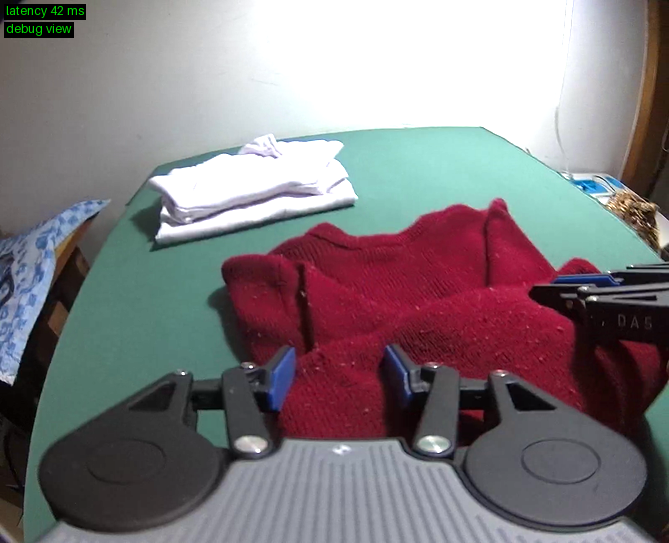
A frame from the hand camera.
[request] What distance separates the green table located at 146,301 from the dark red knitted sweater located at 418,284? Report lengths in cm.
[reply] about 24.9 centimetres
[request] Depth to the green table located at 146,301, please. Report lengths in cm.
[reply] about 25.2 centimetres
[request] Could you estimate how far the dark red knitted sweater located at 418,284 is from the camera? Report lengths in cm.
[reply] about 25.7 centimetres
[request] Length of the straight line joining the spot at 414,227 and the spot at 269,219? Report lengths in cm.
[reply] about 15.7 centimetres
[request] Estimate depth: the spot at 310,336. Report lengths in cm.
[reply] about 20.0 centimetres
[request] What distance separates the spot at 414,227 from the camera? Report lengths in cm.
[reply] about 30.9 centimetres
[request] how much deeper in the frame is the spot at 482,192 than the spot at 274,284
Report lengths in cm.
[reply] about 15.7 centimetres
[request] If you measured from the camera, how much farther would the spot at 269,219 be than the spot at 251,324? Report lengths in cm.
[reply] about 12.5 centimetres
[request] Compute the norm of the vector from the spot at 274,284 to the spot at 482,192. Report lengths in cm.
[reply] about 31.4 centimetres
